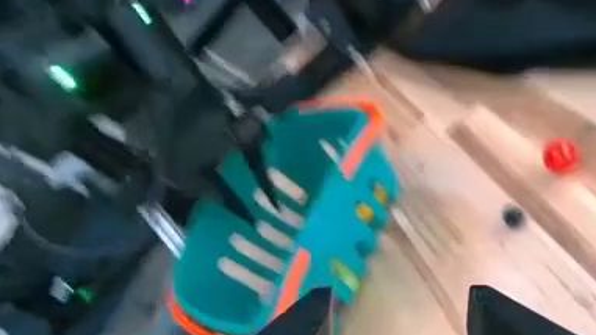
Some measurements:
distance from fingertips to the red berry (cm)?
32.1 centimeters
